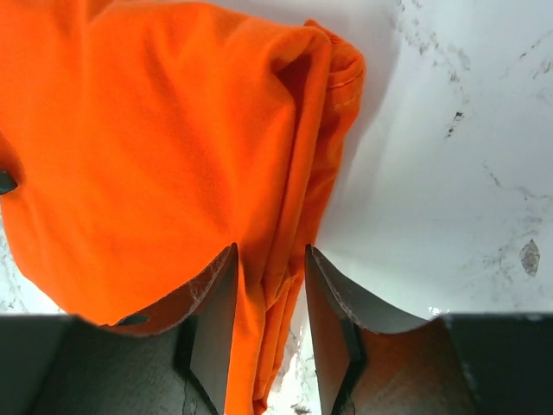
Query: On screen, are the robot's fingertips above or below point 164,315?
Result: above
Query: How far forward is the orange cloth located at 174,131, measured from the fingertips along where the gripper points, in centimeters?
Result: 3.8 cm
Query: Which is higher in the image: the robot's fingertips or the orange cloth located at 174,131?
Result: the orange cloth located at 174,131
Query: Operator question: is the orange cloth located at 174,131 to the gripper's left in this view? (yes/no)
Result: yes
